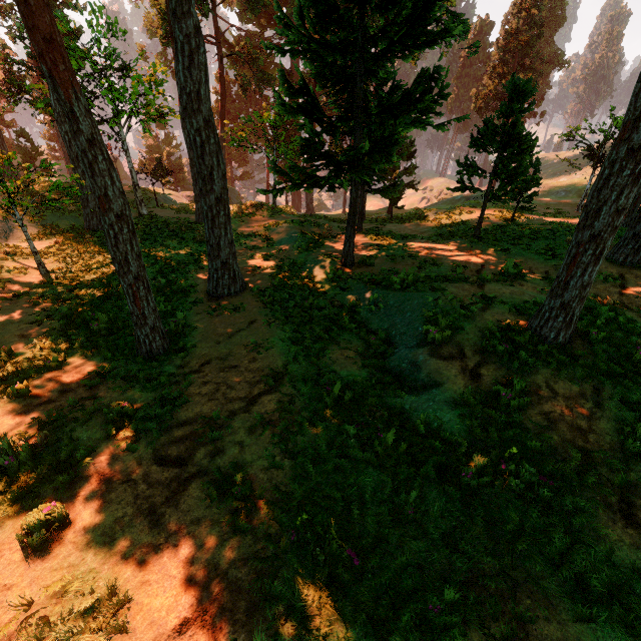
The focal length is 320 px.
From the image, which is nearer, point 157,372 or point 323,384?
point 323,384

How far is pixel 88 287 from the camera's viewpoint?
12.6 meters

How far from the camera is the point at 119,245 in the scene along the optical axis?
7.16m

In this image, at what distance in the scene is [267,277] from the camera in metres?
13.3

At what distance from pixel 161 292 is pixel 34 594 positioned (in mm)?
9437

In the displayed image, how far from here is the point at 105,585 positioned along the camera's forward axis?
4.12 metres

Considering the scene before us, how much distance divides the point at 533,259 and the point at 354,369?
9.68 m

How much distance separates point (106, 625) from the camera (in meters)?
3.76

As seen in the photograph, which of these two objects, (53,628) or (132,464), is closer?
(53,628)

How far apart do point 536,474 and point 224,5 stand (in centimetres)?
7039

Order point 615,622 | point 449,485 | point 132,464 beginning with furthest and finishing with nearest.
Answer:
point 132,464, point 449,485, point 615,622

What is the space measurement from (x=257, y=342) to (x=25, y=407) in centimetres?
520

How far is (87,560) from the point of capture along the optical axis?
437cm

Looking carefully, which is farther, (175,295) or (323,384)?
(175,295)

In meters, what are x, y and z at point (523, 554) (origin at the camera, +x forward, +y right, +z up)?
(4.35, 2.75, -3.17)

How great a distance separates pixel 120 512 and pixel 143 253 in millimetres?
14486

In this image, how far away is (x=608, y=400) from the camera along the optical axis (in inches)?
238

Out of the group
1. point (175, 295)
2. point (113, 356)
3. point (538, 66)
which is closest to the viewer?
point (113, 356)

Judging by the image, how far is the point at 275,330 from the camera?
952cm

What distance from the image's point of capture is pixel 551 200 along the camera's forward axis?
35.6m

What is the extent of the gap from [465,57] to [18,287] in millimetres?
88160

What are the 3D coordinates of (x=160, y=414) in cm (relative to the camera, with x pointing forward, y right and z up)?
(673, -336, -197)

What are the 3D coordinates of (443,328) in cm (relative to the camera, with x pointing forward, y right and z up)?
(771, 295, -18)
